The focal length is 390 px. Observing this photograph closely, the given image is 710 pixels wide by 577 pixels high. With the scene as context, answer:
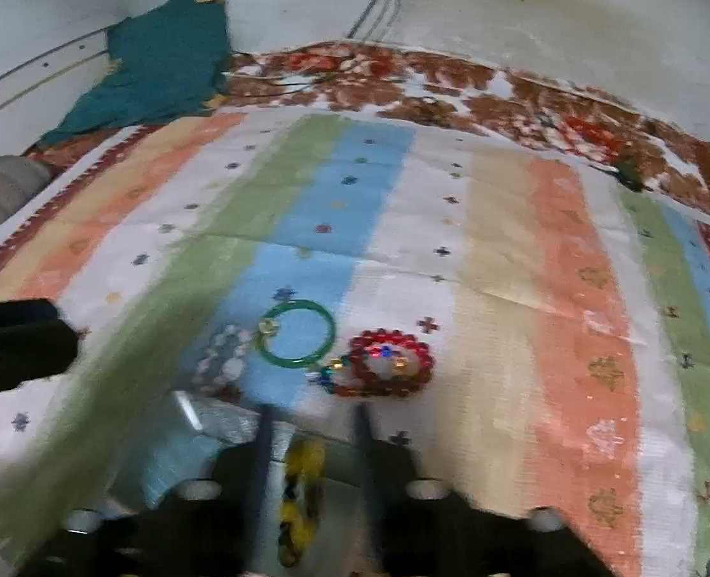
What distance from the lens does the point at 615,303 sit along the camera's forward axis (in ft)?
1.27

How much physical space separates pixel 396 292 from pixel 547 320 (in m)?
0.16

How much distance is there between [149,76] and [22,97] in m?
0.40

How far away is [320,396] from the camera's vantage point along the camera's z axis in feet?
1.00

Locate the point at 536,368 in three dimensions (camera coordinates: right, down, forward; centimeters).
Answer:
(16.7, 6.9, 32.5)

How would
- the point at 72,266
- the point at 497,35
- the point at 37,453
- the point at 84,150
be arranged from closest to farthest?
the point at 37,453 < the point at 72,266 < the point at 84,150 < the point at 497,35

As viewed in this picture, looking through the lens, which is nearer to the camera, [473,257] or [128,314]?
[128,314]

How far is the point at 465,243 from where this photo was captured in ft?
1.46

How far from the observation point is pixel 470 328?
1.162 feet

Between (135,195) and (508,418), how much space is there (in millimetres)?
575

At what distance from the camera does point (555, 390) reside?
1.019ft

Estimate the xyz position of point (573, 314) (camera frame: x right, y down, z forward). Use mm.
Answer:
(234, 23, 371)

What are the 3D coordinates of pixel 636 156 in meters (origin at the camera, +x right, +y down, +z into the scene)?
(0.612, -0.297, 0.650)

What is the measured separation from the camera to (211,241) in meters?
0.44

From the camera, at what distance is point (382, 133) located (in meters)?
0.66

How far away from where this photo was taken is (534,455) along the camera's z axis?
0.882 feet

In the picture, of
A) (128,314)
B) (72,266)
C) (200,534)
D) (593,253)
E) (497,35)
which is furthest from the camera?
(497,35)

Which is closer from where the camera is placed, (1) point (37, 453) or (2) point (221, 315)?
(1) point (37, 453)

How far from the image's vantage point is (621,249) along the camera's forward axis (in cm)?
46.5

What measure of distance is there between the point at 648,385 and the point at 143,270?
56.6 centimetres

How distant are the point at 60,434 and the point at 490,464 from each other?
0.36 meters

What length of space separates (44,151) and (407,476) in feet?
3.30

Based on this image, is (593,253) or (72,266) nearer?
(72,266)
